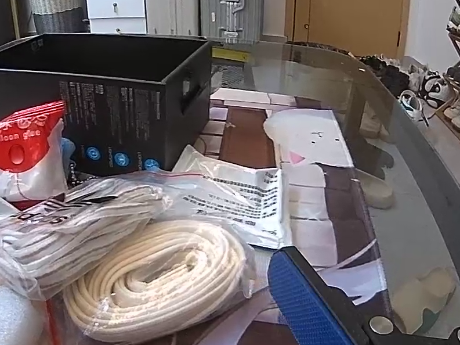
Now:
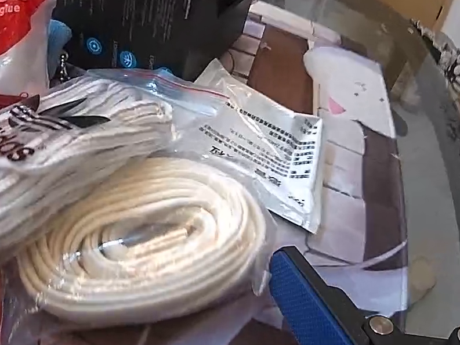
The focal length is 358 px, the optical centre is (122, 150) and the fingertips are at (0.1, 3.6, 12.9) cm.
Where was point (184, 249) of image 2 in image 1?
[187, 276]
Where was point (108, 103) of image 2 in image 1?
[115, 189]
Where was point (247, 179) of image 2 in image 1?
[226, 224]
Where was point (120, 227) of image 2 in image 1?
[138, 272]
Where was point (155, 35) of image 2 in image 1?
[139, 136]
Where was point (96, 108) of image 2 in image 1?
[107, 193]
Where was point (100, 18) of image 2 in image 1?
[95, 131]
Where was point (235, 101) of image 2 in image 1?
[208, 174]
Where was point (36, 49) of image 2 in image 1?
[55, 162]
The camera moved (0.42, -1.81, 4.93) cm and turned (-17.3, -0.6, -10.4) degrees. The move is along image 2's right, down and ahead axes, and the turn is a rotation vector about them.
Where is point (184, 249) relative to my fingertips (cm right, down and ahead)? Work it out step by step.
In image 1: (187, 276)
Lens distortion: too large to triangulate
Estimated depth ≈ 10.9 cm
Right of the camera = (x - centre x) × depth / focal length = (184 - 122) × 10.9 / 358 = 1.9 cm
Down from the camera = (y - centre y) × depth / focal length = (249 - 150) × 10.9 / 358 = 3.0 cm
From the fingertips = (right, down, depth) - fingertips = (1.9, 3.0, 10.9) - (0.1, 3.6, 12.9) = (1.8, -0.6, -2.0) cm
Between the fingers? maybe
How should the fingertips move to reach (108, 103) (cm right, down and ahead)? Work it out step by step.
In image 1: (115, 189)
Lens distortion: small
With the camera's turn undone = (115, 189) rotated by (17.3, 0.6, 10.4) degrees = (122, 79)
Disparity in y = 79 - 103 = -24 px
Pixels from centre = 79 - 150 = -71 px
Depth = (focal length × move down - pixels from centre × move ahead) / disparity = (358 × (-1.81) - (-71) × 4.93) / (-24) = (-647.98 - (-350.03)) / (-24) = -297.95 / (-24) = 12.4 cm
Right of the camera = (x - centre x) × depth / focal length = (108 - 122) × 12.4 / 358 = -0.5 cm
Down from the camera = (y - centre y) × depth / focal length = (103 - 150) × 12.4 / 358 = -1.6 cm
From the fingertips = (right, down, depth) - fingertips = (-0.5, -1.6, 12.4) - (0.1, 3.6, 12.9) = (-0.6, -5.2, -0.5) cm
Between the fingers? no
